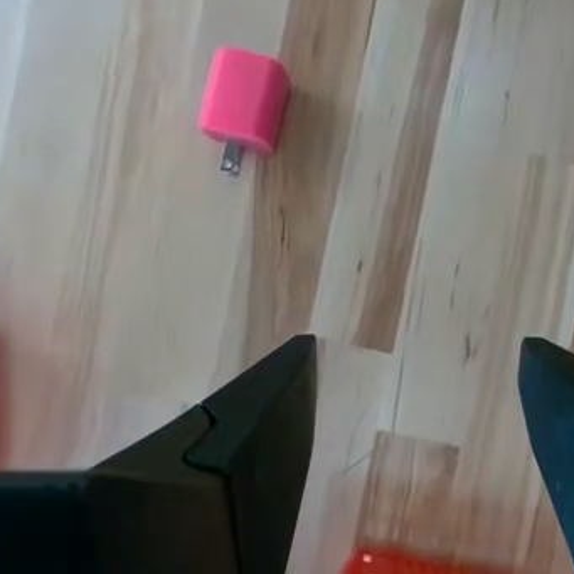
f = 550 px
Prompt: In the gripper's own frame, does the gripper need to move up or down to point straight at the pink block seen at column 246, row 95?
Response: up

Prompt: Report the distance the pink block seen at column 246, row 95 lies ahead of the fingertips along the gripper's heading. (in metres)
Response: 0.163 metres

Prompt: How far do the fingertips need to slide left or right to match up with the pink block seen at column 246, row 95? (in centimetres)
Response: left: 6.5 centimetres

